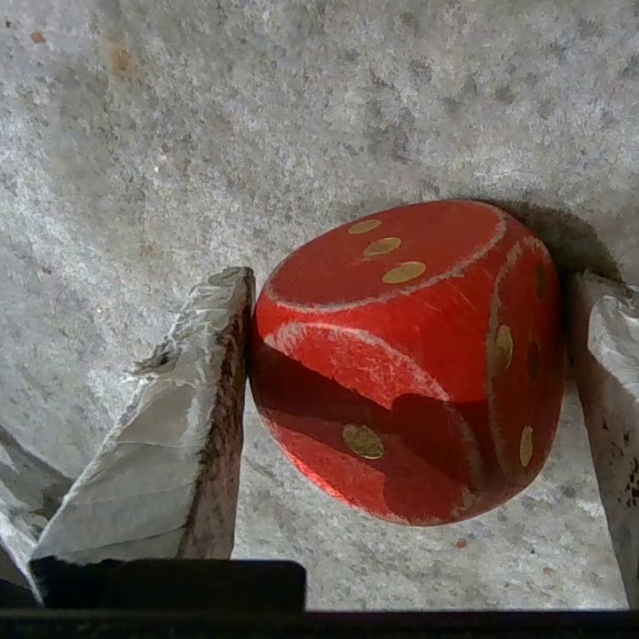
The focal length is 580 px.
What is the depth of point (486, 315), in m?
0.088
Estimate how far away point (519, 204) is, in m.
0.116
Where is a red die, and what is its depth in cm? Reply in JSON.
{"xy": [406, 363], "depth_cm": 8.6}
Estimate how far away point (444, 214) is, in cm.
11.0
